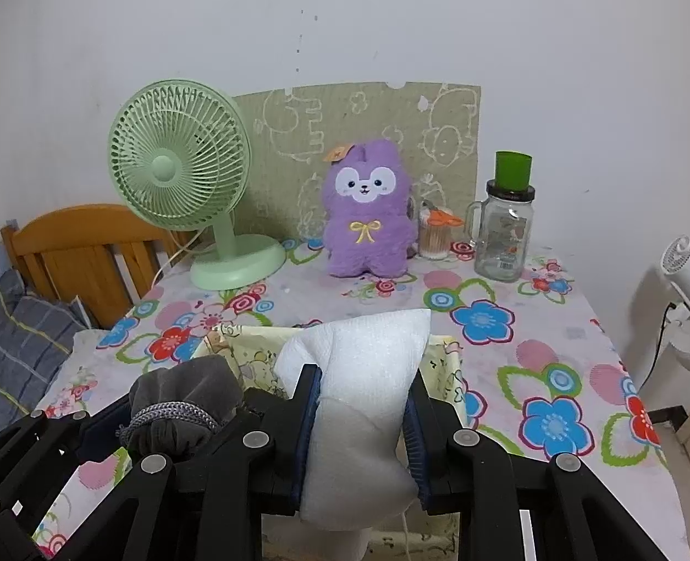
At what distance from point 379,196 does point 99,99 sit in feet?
2.21

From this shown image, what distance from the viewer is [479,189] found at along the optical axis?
1.786 ft

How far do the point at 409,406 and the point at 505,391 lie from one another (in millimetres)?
260

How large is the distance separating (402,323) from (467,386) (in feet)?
0.80

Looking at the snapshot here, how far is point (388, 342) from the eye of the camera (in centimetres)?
10.4

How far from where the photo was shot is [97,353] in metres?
0.39

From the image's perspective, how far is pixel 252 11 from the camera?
0.43 metres

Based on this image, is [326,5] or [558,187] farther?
[558,187]

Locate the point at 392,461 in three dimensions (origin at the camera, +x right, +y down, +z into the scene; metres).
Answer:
(0.012, 0.048, 0.079)

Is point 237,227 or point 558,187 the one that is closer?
point 558,187

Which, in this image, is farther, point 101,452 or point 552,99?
point 552,99

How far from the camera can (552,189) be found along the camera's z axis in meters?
0.51

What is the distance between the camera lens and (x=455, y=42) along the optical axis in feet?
1.38

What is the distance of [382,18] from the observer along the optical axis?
16.55 inches

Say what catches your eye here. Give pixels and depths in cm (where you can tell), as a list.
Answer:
- glass handled jar (505, 237)
- green desk fan (181, 176): 37.5 cm

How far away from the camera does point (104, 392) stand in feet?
1.05

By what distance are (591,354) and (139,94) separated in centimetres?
64.0

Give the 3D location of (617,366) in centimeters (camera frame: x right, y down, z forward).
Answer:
(32.1, 10.0, 29.5)
